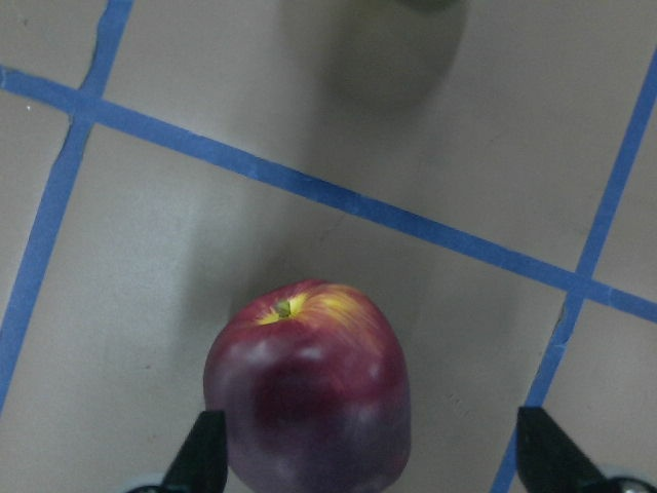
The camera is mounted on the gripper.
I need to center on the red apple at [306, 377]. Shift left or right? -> left
